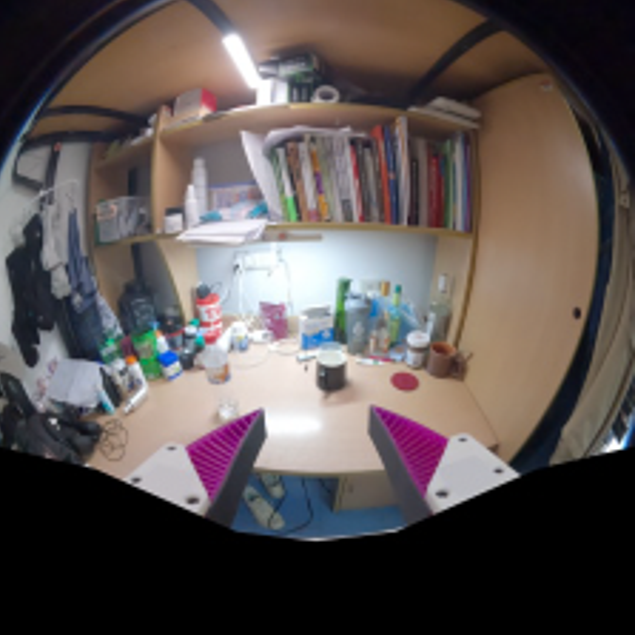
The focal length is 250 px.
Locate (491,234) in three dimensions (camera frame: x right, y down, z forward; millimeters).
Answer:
(514, -242, 570)

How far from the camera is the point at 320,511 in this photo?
3.121ft

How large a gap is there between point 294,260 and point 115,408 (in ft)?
3.10

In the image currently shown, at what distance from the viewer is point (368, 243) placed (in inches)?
41.38

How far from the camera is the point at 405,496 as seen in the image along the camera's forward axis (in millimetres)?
74

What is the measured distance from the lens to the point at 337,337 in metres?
1.02

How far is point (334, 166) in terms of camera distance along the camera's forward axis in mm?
625

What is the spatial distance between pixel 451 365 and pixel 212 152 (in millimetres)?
1225

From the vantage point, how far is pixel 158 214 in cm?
63.0

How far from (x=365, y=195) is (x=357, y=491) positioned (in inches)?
42.96

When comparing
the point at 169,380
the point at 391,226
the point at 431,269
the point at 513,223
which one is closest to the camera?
the point at 513,223

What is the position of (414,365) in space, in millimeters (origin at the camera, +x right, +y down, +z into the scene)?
(347, 174, 836)

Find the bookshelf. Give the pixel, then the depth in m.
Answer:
(326, 175), 0.629 m

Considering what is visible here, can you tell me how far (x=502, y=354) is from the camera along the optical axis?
0.55 meters

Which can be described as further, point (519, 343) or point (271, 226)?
point (271, 226)

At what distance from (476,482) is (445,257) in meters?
0.96

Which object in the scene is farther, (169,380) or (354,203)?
(169,380)

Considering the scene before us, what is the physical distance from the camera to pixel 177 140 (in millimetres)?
582

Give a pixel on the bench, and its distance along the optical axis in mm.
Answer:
[297,420], 634 mm
